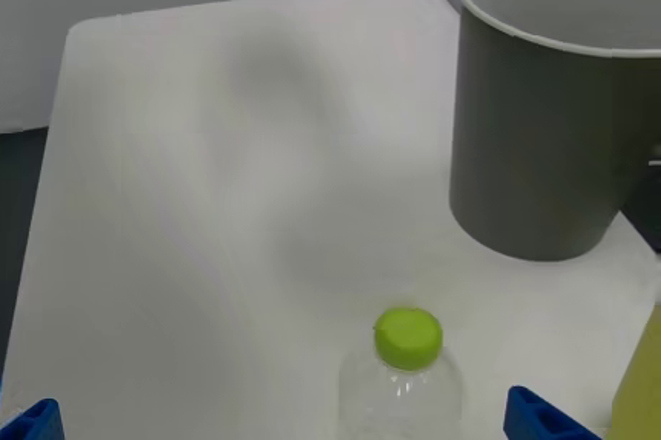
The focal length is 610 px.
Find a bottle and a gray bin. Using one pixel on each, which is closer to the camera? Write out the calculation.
Bottle: at (399, 410), depth ≈ 28.7 cm
Gray bin: at (560, 72), depth ≈ 41.3 cm
Depths: 28.7 < 41.3
Answer: bottle
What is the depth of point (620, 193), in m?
0.511
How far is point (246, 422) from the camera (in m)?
0.467
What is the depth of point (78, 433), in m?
0.458
